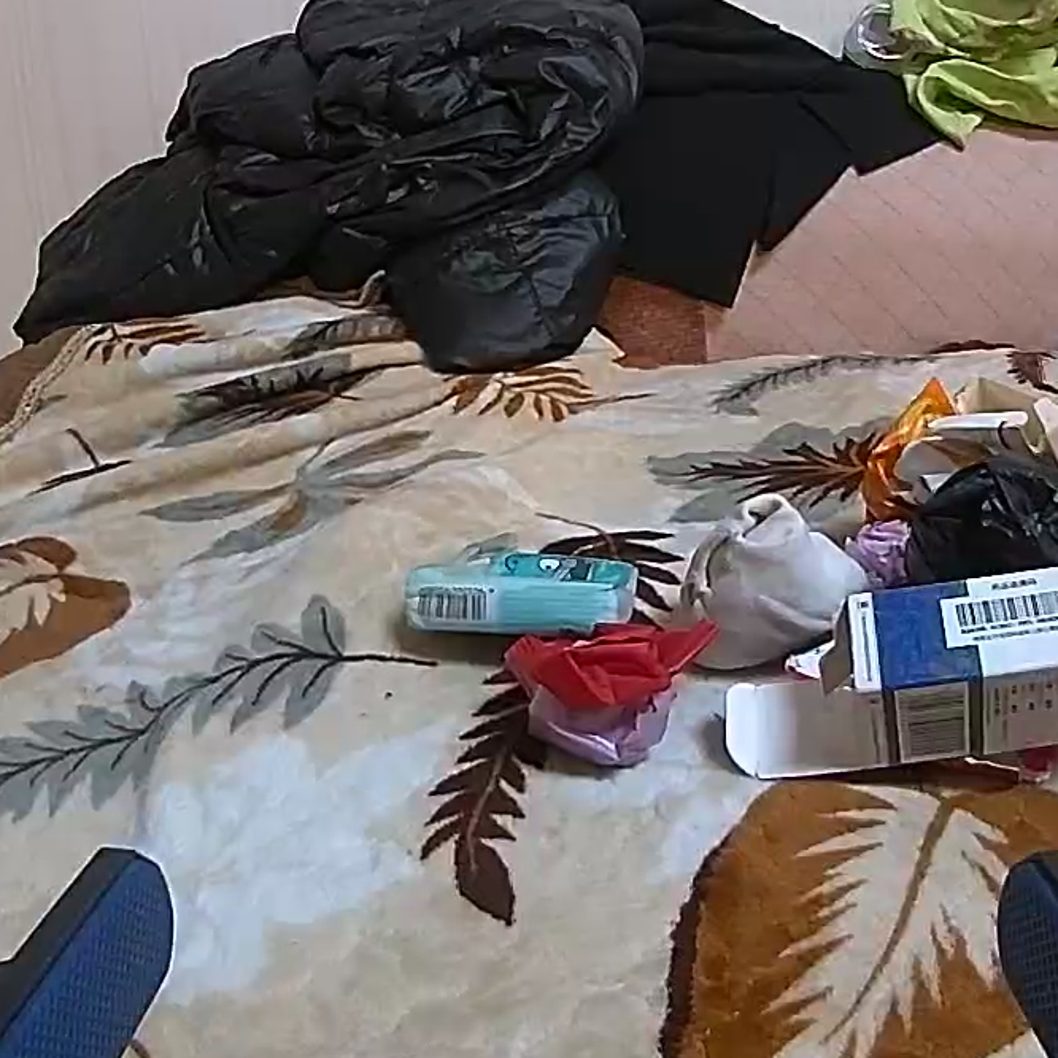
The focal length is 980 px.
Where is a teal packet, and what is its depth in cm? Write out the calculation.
Location: (520, 596)
Edges: (404, 589), (634, 597)
Apparent span = √((634 − 404)² + (597 − 589)²) = 230 px
Physical span ≈ 8.0 cm
Distance from the camera = focal length × physical span ÷ apparent span = 980 × 8.0 ÷ 230 = 34.1 cm
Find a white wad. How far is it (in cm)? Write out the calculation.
Location: (768, 575)
Edges: (701, 667), (815, 528)
Apparent span = √((815 − 701)² + (667 − 528)²) = 180 px
Physical span ≈ 6.3 cm
Distance from the camera = focal length × physical span ÷ apparent span = 980 × 6.3 ÷ 180 = 34.3 cm
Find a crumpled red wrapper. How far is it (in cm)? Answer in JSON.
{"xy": [602, 664], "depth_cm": 28.7}
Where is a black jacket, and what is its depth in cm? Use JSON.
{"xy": [402, 154], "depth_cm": 65.7}
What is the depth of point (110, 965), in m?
0.092
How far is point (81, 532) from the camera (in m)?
0.442
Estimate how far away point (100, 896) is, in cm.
9.3
